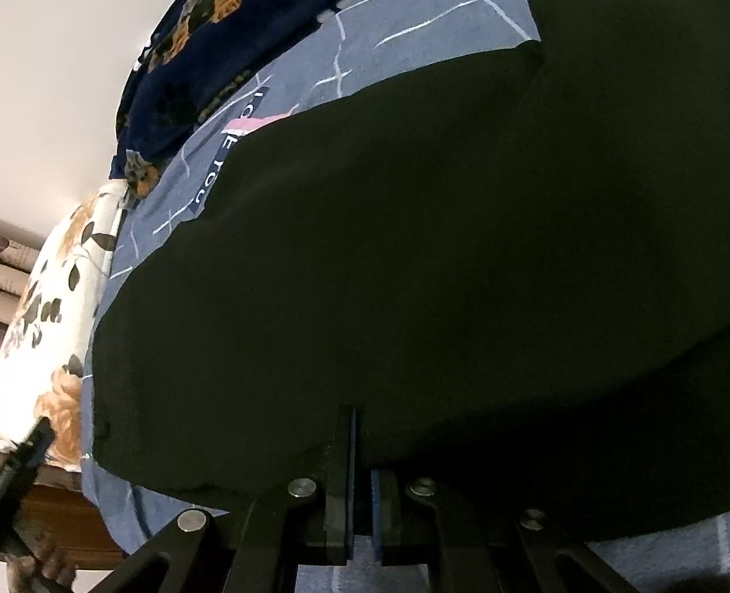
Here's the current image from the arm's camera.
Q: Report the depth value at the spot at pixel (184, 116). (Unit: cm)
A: 36.8 centimeters
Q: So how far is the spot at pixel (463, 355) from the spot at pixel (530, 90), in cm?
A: 10.6 centimeters
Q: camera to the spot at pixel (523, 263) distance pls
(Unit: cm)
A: 9.9 centimeters
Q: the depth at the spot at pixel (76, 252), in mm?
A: 507 millimeters
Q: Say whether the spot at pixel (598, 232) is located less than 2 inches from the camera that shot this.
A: no
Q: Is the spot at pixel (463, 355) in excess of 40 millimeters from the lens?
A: yes
